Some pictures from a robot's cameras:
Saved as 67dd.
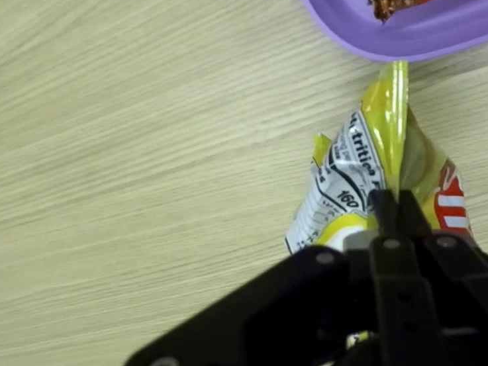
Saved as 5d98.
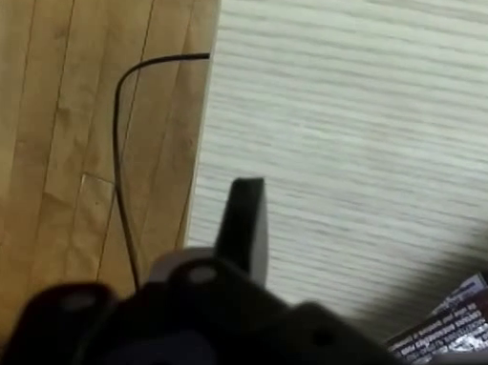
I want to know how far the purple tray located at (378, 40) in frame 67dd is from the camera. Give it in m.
0.30
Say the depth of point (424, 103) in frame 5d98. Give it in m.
0.24
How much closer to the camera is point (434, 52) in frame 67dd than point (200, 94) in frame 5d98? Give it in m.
0.78
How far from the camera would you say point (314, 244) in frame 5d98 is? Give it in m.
0.27
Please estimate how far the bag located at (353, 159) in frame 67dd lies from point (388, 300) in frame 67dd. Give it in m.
0.08
